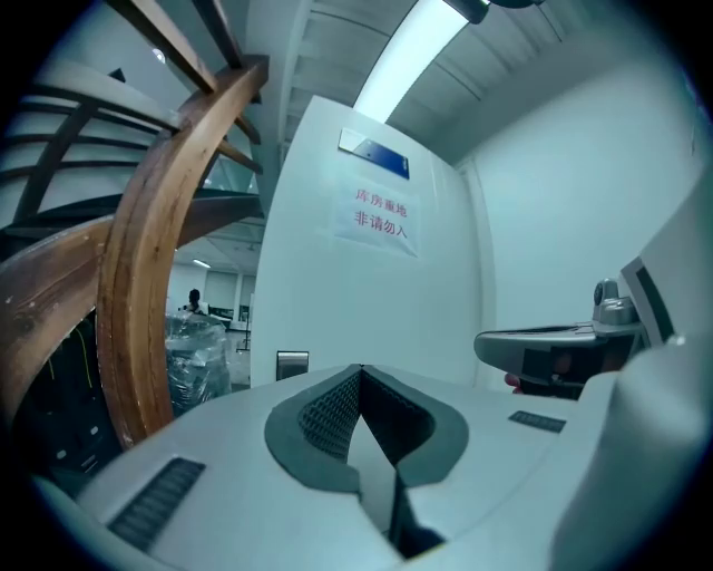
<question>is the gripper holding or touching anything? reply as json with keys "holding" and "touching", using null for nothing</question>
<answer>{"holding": null, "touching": null}</answer>
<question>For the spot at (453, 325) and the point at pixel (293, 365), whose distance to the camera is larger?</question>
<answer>spot at (453, 325)</answer>
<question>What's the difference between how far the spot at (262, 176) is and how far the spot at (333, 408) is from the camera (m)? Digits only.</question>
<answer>1.142</answer>
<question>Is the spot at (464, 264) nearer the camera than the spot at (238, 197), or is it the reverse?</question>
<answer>spot at (464, 264)</answer>
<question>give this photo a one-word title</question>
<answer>storeroom</answer>
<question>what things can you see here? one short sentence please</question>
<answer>there's a white door with a paper sign, curved wooden beams, ceiling lights, something wrapped in clear plastic and parts of a gripper.</answer>
